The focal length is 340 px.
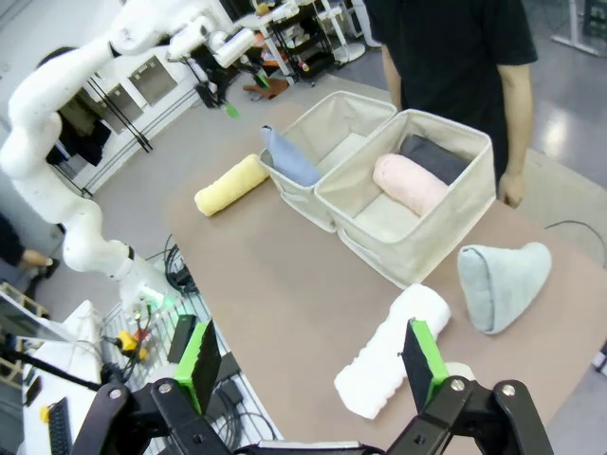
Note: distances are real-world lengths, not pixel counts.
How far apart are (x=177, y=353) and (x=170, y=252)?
1.222 ft

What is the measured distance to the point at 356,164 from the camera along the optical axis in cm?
66.0

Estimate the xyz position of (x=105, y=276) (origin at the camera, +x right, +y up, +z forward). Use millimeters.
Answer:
(-1786, -362, 2742)

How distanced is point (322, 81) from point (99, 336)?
9.317 feet

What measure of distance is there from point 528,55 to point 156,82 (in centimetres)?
408.7

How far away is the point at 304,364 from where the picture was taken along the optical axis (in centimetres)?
59.2

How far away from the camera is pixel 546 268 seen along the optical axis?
1.527 ft

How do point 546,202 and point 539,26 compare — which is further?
point 539,26

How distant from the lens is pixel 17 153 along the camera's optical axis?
54.5 cm

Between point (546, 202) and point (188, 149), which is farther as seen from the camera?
point (188, 149)

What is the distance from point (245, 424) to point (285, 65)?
3202 mm

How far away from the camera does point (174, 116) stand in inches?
155.59

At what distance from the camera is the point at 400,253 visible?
0.511 m

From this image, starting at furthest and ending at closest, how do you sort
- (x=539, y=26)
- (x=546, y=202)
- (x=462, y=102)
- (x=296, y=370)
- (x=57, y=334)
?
1. (x=539, y=26)
2. (x=546, y=202)
3. (x=57, y=334)
4. (x=462, y=102)
5. (x=296, y=370)

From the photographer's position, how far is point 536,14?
2.401m

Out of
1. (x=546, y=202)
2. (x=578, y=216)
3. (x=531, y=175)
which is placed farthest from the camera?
(x=531, y=175)

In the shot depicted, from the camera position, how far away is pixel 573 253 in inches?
18.83

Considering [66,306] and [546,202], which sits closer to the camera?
[546,202]

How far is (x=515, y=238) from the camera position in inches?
21.65

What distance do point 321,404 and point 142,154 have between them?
158.87 inches

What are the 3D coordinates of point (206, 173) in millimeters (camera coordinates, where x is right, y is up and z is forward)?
(-330, 210, 1122)

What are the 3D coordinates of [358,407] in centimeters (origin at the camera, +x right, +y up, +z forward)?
(7.7, -24.1, 44.0)

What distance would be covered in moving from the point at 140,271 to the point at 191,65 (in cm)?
350.8
